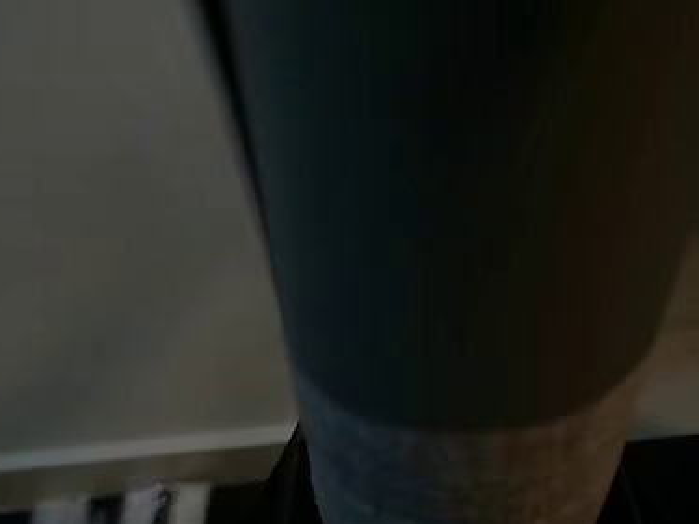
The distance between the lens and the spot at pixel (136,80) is 44.2 cm.
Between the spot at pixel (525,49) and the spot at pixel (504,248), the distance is 1.3 cm.
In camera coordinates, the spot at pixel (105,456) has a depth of 76.7 cm.
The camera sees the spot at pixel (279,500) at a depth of 7.2 cm.
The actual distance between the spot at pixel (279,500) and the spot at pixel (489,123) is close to 4.3 cm.
